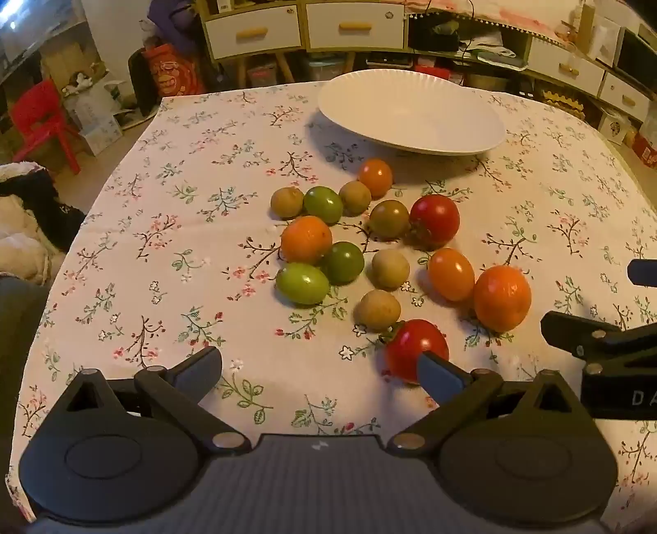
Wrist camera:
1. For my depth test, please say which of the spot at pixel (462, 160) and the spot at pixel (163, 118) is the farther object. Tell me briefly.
Probably the spot at pixel (163, 118).
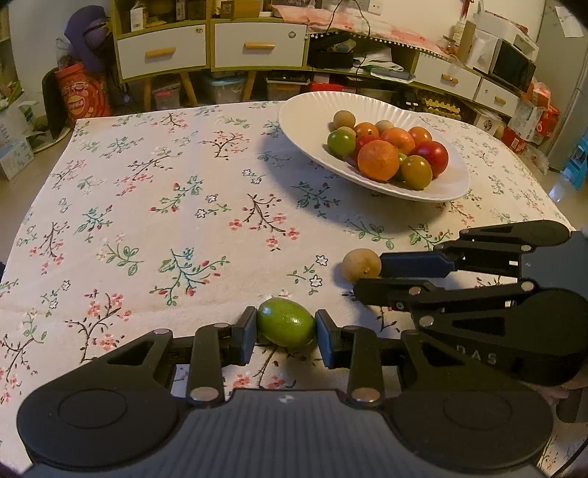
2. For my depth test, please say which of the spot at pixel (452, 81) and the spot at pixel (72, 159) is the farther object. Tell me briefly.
Probably the spot at pixel (452, 81).
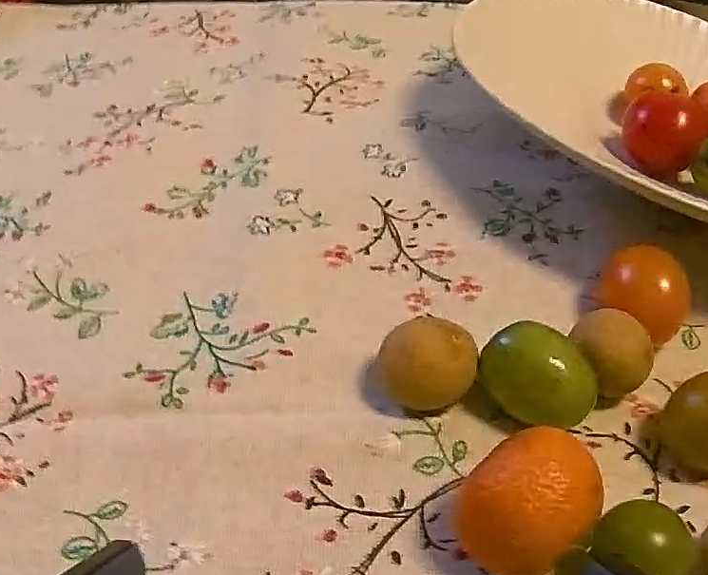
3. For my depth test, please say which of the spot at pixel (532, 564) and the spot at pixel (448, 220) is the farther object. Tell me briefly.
Probably the spot at pixel (448, 220).
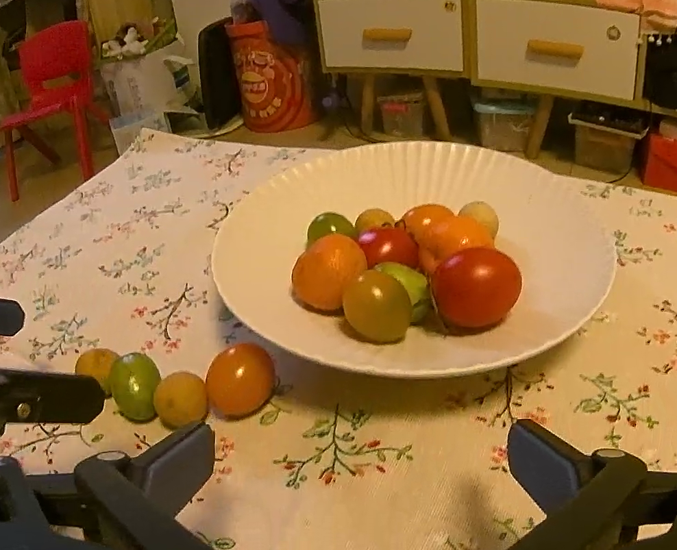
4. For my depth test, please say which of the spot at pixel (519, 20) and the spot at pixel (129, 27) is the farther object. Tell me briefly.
Probably the spot at pixel (129, 27).
